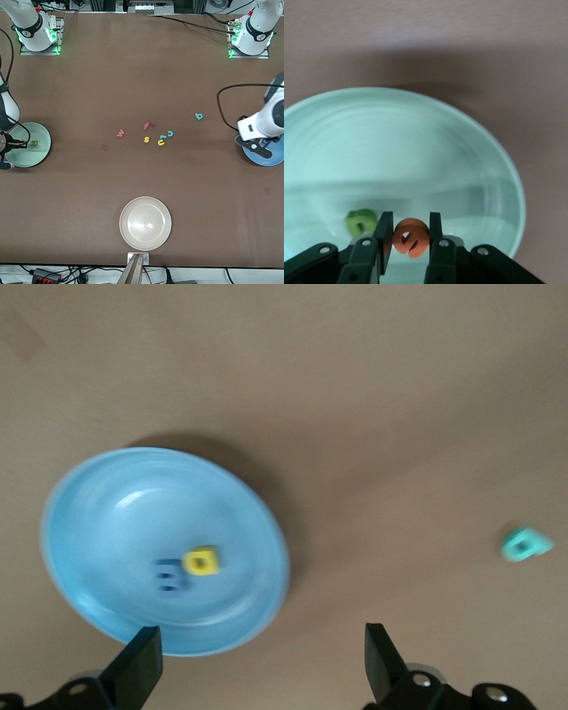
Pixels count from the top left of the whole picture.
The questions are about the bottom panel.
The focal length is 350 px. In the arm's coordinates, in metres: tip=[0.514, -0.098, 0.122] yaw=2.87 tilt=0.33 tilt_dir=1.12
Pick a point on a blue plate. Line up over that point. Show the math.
Blue plate: at (107, 515)
Going straight down, the gripper lands at: (283, 513)
Error right in the picture: about -0.145 m
Error up in the picture: about 0.002 m
Picture right, in the arm's axes = (cos(yaw), sin(yaw)) = (cos(2.87), sin(2.87)) = (-0.963, 0.268)
Picture up, in the arm's axes = (-sin(yaw), cos(yaw)) = (-0.268, -0.963)
Move = error right * picture right + error up * picture up = -0.145 * (-0.963, 0.268) + 0.002 * (-0.268, -0.963) = (0.139, -0.041) m
New position = tip + move = (0.514, -0.098) + (0.139, -0.041) = (0.653, -0.139) m
Distance to move = sqrt(0.139^2 + (-0.041)^2) = 0.145 m
Lined up already (within 0.02 m)? 0.145 >= 0.02, so no
